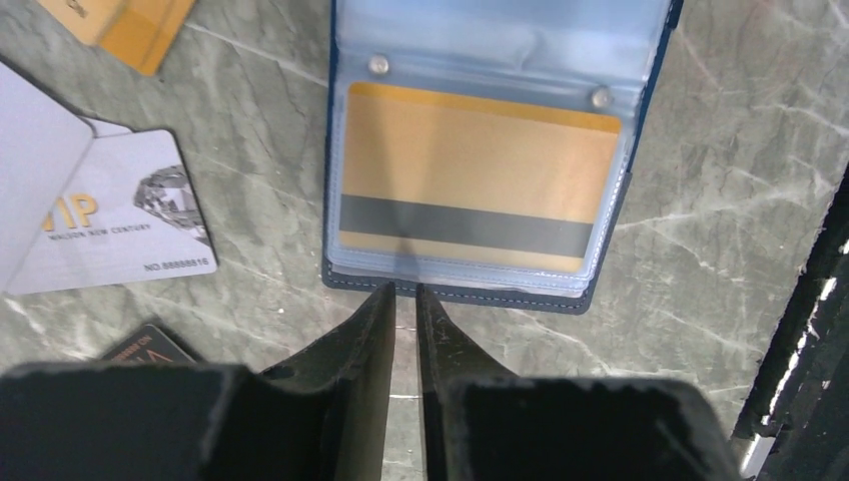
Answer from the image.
If a cloth were dragged sideways across the view toward the right, which would be the final one it met, the tucked gold card @ (476, 172) or the black card @ (148, 348)? The tucked gold card
If a tracker's offset is estimated x minus true x (rightward positive), and it put the estimate on the tucked gold card @ (476, 172) when the truth was the orange-gold card @ (136, 40), is the offset negative or positive? Positive
Sliding a ruler held flat across the picture from its bottom edge upward, which of the black card @ (148, 348) or the tucked gold card @ (476, 172) does the ruler reach first? The black card
If this image were projected onto a see-through screen, is the silver-white card @ (122, 234) on the left or right for viewers on the projector's side? Left
